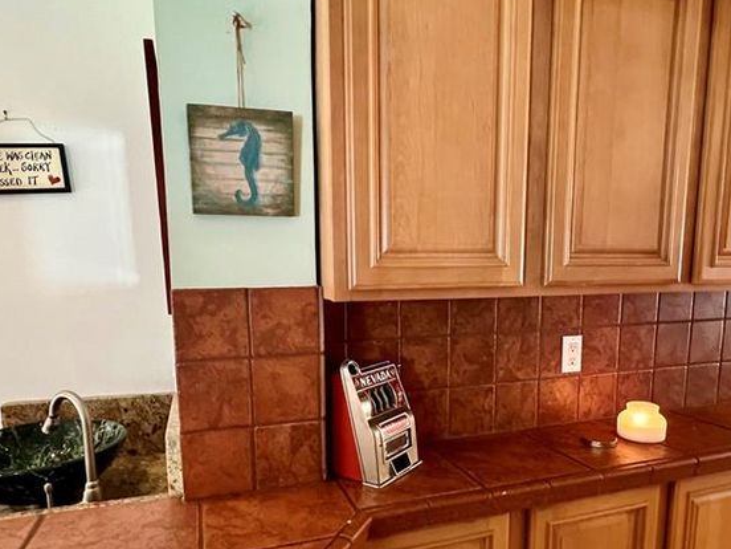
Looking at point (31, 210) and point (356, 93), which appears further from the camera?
point (31, 210)

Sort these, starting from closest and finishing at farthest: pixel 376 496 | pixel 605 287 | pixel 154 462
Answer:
pixel 376 496 → pixel 605 287 → pixel 154 462

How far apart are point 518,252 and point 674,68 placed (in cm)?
67

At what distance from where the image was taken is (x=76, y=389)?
1.82 metres

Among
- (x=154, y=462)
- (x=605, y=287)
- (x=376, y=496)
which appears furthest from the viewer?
(x=154, y=462)

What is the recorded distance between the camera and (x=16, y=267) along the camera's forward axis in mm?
1791

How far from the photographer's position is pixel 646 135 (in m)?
1.42

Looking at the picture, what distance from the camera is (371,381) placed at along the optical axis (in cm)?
126

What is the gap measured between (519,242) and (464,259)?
16cm

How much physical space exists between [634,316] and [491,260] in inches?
31.6

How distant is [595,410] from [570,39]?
1113 mm

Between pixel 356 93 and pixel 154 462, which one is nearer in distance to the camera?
pixel 356 93

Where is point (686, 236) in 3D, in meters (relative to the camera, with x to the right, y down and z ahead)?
(0.90, -0.09, 1.47)

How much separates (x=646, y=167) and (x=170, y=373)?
5.53ft

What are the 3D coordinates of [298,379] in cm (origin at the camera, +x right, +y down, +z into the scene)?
(-16, 25, 120)

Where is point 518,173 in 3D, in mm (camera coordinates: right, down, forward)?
(365, -229, 1281)

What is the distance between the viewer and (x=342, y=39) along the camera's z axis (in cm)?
115

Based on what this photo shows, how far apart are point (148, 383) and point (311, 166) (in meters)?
1.16

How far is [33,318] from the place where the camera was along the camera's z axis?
1.81 meters

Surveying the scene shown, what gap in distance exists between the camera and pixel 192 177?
1140 millimetres

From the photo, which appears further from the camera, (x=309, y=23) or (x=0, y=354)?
(x=0, y=354)

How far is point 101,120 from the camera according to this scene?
186cm

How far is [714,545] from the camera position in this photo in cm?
140
